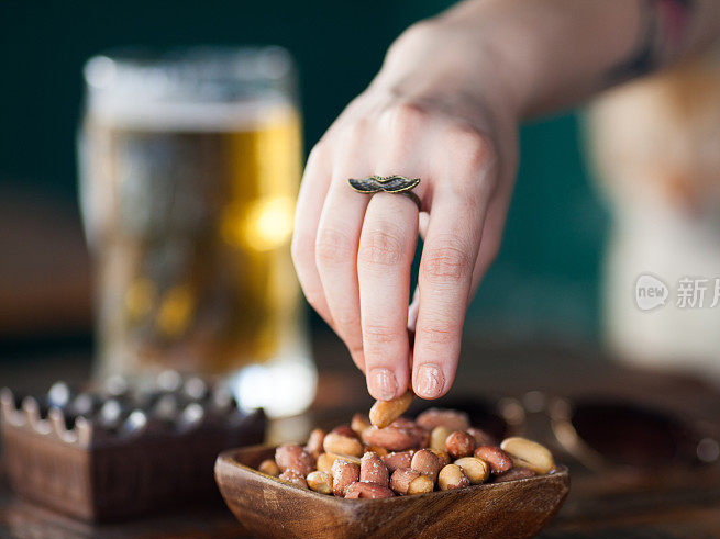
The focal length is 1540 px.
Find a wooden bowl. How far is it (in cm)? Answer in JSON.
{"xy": [389, 521], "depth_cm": 48.5}
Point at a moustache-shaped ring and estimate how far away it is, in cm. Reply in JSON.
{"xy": [387, 187], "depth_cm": 53.4}
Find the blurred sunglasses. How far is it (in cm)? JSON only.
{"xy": [615, 433], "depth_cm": 68.4}
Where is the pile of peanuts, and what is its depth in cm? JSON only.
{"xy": [403, 455], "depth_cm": 51.2}
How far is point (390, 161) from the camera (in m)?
0.545
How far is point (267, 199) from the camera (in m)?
0.823
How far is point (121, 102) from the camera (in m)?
0.809
